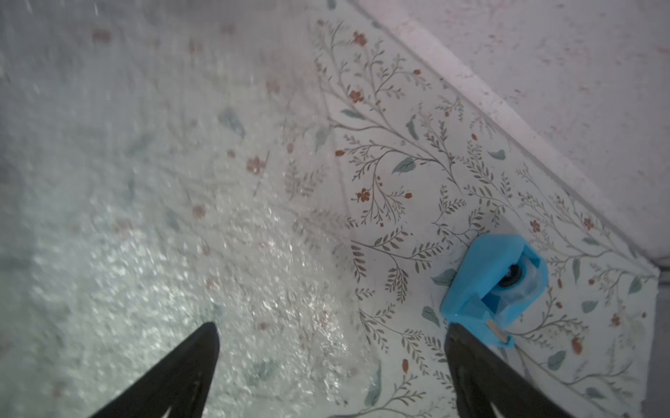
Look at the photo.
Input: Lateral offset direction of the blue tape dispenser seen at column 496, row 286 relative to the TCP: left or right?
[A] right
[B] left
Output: [A] right
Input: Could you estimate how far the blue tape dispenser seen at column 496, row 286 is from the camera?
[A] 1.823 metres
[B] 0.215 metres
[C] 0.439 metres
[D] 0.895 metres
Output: [B] 0.215 metres
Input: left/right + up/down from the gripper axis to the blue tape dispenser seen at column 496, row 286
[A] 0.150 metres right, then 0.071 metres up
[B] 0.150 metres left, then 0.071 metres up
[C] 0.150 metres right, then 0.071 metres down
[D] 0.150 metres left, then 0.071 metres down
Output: [C] 0.150 metres right, then 0.071 metres down
